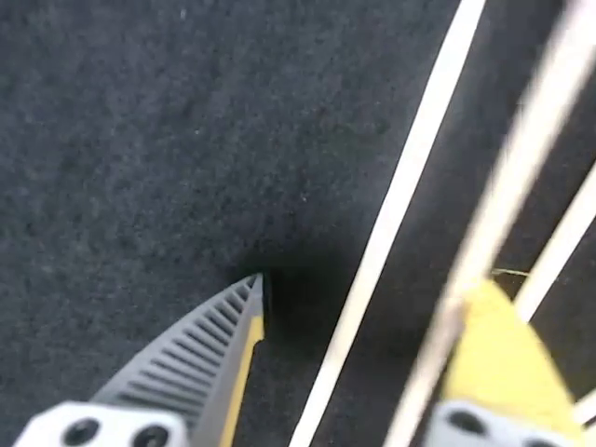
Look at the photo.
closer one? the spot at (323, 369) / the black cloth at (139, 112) The black cloth at (139, 112)
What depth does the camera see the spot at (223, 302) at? 4.5 in
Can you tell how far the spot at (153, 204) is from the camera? 5.3 in
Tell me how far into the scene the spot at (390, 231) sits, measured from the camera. 5.1 in
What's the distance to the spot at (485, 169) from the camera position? 4.7 in
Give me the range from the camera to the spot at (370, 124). 4.8 in
